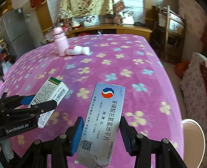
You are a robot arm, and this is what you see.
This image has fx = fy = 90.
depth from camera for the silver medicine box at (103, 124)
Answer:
about 0.100 metres
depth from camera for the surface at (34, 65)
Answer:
about 0.449 metres
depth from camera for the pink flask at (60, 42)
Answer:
about 0.387 metres
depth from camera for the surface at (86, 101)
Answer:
about 0.232 metres
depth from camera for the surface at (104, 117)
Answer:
about 0.105 metres
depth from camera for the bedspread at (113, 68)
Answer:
about 0.321 metres
